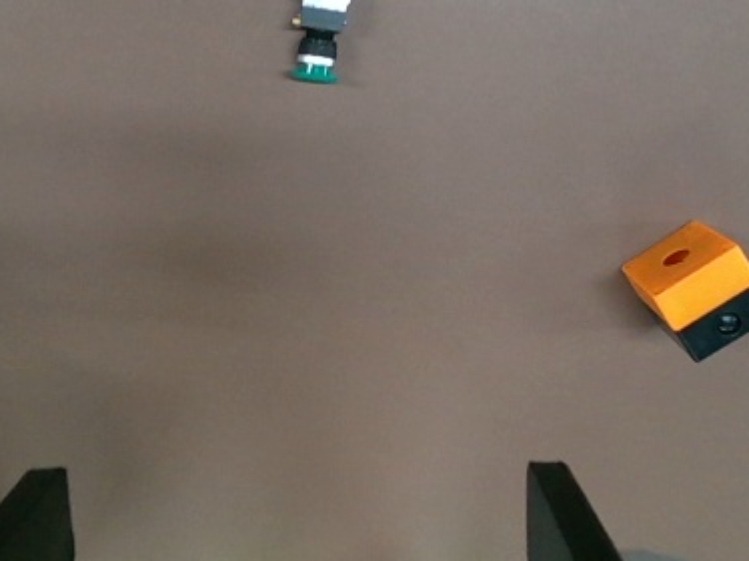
### Jaw opening for the orange block? [millimeters] Return JSON.
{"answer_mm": 77}

